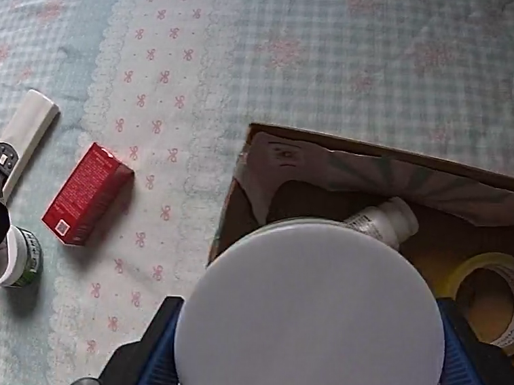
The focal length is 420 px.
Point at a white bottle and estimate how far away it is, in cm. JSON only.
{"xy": [384, 221], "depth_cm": 34.8}
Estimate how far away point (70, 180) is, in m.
0.38
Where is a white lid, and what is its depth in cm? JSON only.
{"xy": [309, 343], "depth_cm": 9.4}
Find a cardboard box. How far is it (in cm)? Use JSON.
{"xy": [441, 170], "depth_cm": 31.1}
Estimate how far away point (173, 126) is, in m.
0.43
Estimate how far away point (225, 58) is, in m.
0.44
